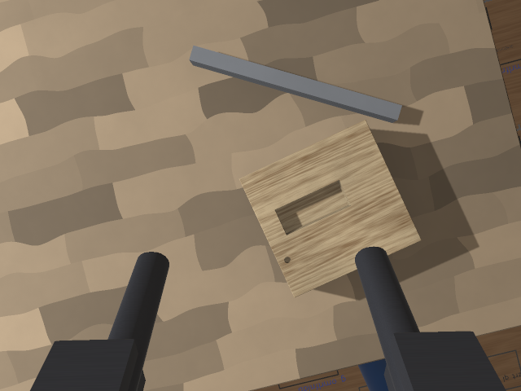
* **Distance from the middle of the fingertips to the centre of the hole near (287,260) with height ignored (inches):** 1.9
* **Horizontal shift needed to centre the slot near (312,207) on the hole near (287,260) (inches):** 2.2
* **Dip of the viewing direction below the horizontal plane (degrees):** 87
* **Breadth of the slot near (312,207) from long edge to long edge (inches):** 1.1
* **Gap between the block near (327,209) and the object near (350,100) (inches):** 0.6
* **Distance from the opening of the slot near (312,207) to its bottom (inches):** 0.6
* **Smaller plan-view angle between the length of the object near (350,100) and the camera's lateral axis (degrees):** 17
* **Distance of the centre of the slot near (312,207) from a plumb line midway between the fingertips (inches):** 1.6
